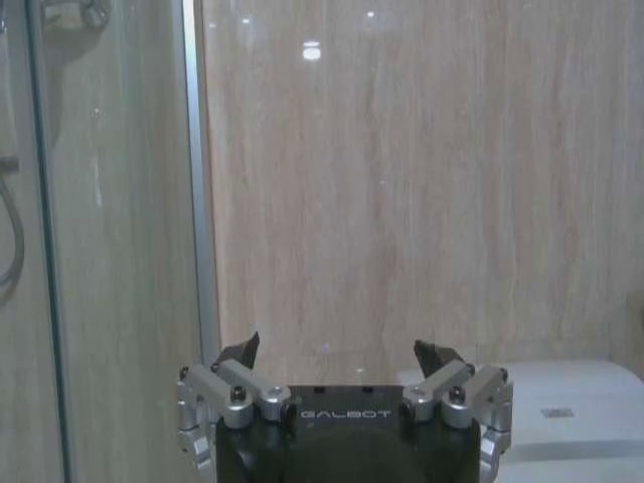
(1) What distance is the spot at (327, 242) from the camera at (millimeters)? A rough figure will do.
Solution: 725
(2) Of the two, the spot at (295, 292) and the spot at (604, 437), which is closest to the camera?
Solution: spot at (604, 437)
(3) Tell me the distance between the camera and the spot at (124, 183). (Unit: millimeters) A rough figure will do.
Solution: 647
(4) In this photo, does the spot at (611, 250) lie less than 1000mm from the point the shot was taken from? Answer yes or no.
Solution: Yes.
